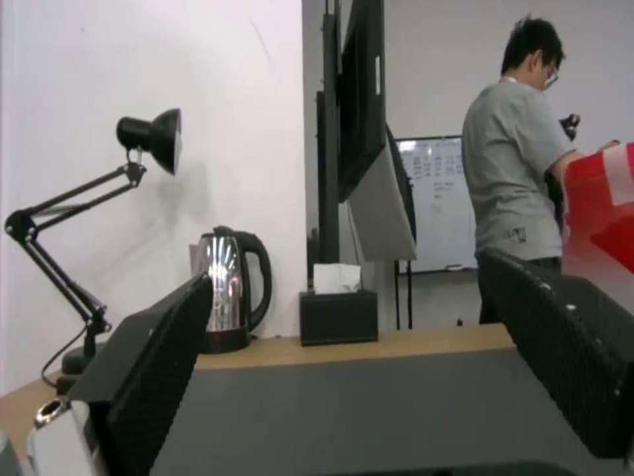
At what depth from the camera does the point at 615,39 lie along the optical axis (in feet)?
10.468

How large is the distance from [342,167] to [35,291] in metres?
0.995

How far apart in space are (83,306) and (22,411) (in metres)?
0.237

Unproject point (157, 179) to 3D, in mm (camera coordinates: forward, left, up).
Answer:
(923, 462, 134)

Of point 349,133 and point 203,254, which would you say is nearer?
point 203,254

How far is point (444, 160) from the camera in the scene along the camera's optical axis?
110.54 inches

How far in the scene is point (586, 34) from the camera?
320.4cm

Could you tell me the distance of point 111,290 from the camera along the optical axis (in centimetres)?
91.1

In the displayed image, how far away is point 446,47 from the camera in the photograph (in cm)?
322.7

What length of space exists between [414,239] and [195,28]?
1.466m

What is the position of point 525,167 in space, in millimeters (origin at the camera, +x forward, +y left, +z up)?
(1287, -840, 222)

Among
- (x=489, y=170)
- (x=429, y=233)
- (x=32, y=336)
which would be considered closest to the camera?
(x=32, y=336)

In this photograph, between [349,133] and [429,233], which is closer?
[349,133]

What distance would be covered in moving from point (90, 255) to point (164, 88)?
0.418m

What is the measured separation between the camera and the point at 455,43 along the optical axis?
322.6 cm

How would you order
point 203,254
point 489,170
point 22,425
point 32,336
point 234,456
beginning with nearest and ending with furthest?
point 234,456 → point 22,425 → point 203,254 → point 32,336 → point 489,170

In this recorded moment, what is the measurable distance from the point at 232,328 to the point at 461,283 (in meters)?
2.751

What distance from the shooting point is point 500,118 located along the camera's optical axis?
1305 mm

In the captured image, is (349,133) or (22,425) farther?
(349,133)

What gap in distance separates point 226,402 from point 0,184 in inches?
35.87

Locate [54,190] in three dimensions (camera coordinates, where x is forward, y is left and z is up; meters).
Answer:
(0.911, 0.755, 0.108)

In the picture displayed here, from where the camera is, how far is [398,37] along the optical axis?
3229 millimetres

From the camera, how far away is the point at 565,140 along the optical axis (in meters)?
1.216
